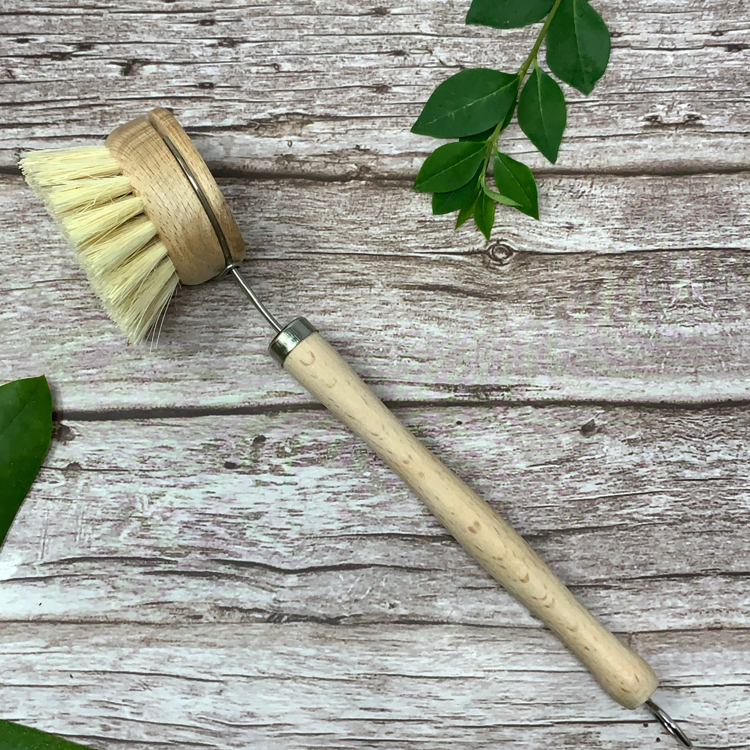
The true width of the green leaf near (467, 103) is 1.9cm.
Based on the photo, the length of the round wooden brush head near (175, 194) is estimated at 4.9cm.
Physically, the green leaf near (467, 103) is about 3.6cm in length.
